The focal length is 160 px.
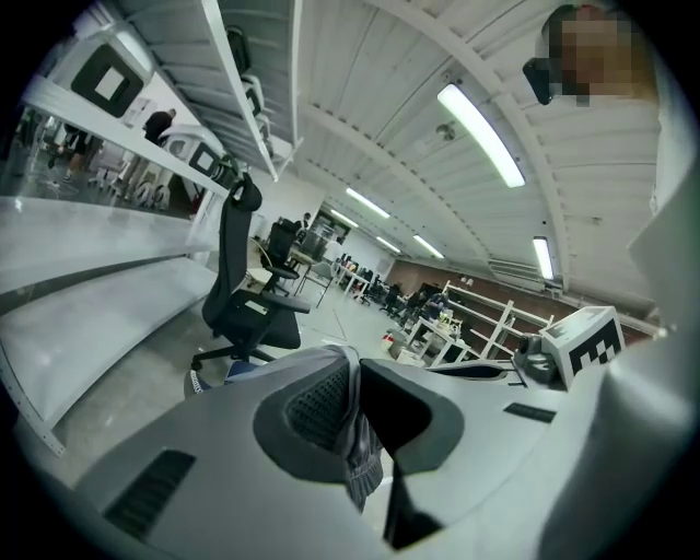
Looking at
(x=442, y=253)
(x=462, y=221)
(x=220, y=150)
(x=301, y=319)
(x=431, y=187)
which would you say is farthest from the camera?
(x=442, y=253)

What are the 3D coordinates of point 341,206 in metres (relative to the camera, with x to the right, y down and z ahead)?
(-0.304, -2.060, 4.501)

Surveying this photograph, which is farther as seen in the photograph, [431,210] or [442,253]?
[442,253]

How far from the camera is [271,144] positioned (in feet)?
4.004

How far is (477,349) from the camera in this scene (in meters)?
3.135

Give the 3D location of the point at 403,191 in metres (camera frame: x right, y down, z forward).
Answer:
(1.056, -1.804, 3.155)

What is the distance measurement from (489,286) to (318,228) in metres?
5.004

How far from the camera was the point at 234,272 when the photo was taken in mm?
757

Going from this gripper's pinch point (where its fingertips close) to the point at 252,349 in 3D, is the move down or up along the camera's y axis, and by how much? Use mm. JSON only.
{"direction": "down", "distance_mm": 299}

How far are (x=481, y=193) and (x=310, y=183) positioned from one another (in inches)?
170.76

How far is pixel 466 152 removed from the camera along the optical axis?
149.3 centimetres

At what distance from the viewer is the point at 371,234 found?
181.06 inches

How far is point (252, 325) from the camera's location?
0.789 m

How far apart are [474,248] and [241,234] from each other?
13.914 ft

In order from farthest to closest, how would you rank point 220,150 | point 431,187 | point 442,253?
point 442,253, point 431,187, point 220,150

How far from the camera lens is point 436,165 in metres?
2.019

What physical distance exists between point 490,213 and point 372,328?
3031mm

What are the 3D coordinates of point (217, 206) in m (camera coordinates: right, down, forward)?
(-1.509, -0.805, 1.459)

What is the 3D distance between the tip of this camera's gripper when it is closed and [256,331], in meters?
0.779

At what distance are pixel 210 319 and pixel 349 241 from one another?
13.539 feet

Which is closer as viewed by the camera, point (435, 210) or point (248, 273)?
point (248, 273)

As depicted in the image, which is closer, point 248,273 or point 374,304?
point 248,273

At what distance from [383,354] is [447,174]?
2.925 metres

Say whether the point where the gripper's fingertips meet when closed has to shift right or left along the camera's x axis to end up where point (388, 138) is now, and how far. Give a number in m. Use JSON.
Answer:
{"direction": "right", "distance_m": 0.527}

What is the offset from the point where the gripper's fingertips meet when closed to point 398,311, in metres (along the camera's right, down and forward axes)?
(1.351, 0.922, 4.608)

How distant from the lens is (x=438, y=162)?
1.952 metres

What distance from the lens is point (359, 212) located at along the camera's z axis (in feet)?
14.825
